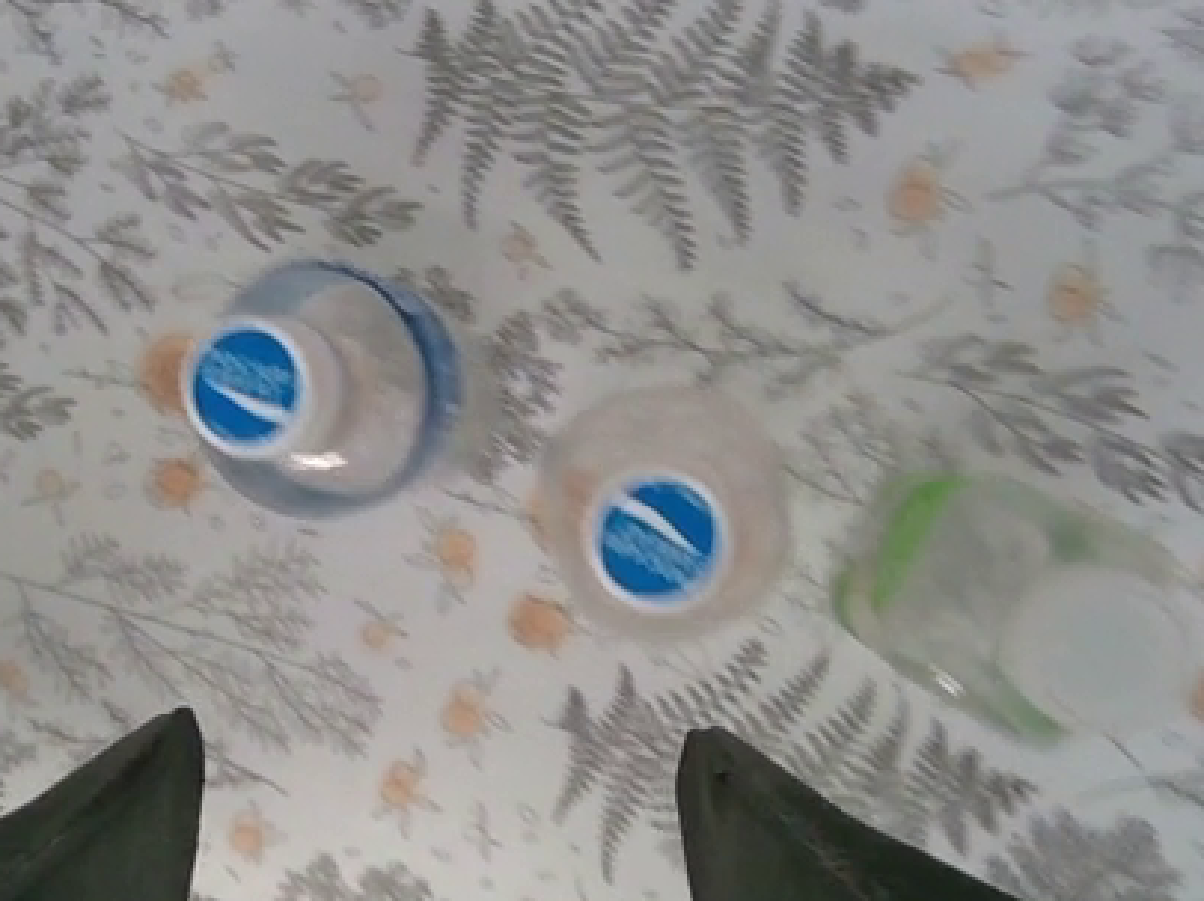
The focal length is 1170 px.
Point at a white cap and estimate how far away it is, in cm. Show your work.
Location: (1104, 649)
Edges: (1025, 591), (1169, 706)
Size in the image = √((1169 - 1025)² + (706 - 591)²) = 184 px
Real size ≈ 5.9 cm
Depth = focal length · real size / size in the image = 1170 · 5.9 / 184 = 37.5 cm
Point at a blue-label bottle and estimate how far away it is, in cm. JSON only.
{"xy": [316, 388], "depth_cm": 24.6}
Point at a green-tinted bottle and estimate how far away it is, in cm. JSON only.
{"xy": [970, 599], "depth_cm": 38.0}
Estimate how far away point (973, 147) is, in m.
0.361
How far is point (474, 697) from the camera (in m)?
0.413
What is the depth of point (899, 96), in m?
0.363
